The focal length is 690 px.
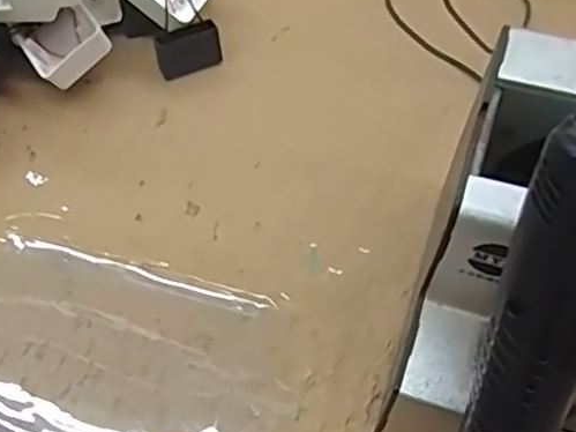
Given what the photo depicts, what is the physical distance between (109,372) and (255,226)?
0.137 m

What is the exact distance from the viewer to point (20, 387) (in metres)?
0.389

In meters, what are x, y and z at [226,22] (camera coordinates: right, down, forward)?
(-0.051, -0.153, 0.571)

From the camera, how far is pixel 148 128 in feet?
1.688

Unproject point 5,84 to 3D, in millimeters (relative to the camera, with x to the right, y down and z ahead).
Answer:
(-222, -102, 534)

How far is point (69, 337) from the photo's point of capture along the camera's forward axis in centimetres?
41.1

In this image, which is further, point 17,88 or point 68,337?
point 17,88

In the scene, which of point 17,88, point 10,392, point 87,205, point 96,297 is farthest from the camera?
point 17,88

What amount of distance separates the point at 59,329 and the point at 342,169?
0.224 meters

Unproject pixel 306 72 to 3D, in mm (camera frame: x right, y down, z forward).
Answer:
(12, -108, 551)

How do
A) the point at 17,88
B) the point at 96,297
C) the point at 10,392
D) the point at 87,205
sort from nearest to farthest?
the point at 10,392, the point at 96,297, the point at 87,205, the point at 17,88

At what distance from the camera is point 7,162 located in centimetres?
49.5

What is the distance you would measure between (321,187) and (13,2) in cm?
25.0

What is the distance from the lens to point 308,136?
516 millimetres

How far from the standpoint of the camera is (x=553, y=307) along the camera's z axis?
0.247 meters

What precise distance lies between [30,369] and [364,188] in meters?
0.252

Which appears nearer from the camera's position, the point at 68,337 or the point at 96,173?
the point at 68,337

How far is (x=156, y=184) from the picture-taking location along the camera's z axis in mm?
485

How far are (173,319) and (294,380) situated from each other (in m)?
0.085

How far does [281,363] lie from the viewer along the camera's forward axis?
40.7cm

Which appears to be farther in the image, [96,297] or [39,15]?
[39,15]

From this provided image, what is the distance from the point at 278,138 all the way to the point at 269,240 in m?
0.089

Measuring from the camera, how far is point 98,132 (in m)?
0.513
